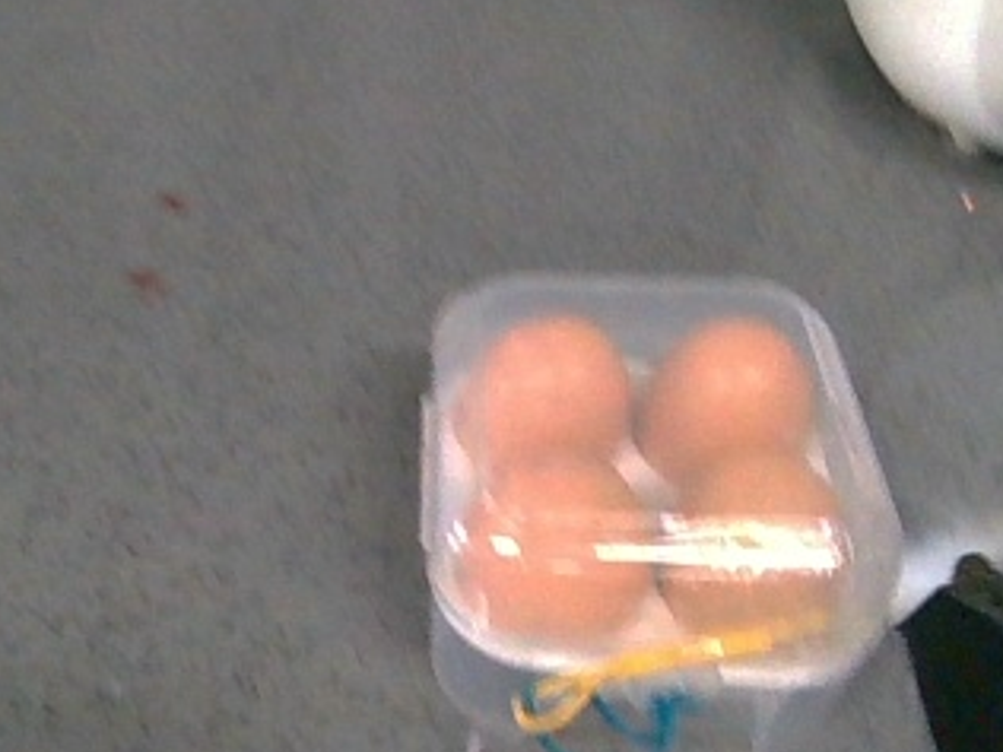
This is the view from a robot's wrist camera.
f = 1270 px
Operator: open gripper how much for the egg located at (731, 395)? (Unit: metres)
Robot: roughly 0.040 metres
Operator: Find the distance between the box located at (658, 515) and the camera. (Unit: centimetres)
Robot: Depth: 27.3 centimetres.
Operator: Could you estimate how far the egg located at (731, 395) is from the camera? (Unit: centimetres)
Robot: 29.4 centimetres.
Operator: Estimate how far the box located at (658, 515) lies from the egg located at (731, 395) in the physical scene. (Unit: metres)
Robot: roughly 0.040 metres
